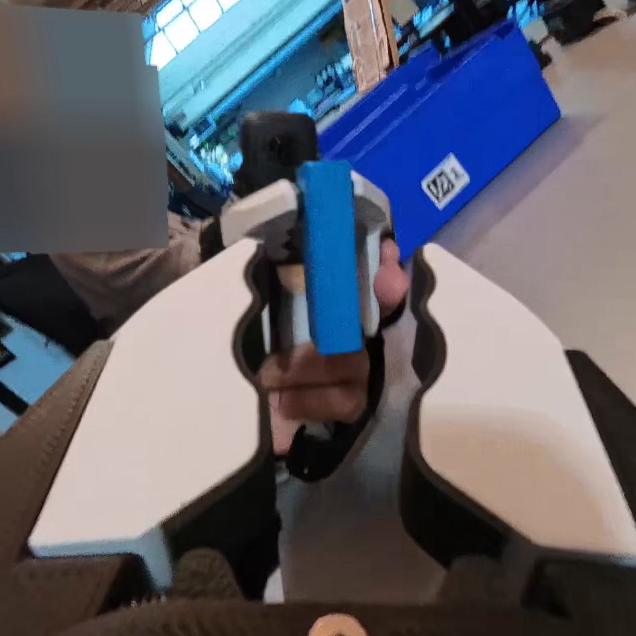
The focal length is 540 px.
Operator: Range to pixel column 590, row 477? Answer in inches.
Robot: 2.8 inches
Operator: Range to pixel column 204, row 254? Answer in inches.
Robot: 9.7 inches
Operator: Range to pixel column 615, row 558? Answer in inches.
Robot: 2.5 inches
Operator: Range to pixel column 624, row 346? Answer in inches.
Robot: 8.8 inches
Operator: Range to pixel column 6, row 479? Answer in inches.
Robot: 2.9 inches
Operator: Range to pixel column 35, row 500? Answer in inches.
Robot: 2.8 inches
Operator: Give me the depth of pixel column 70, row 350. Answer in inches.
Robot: 46.5 inches
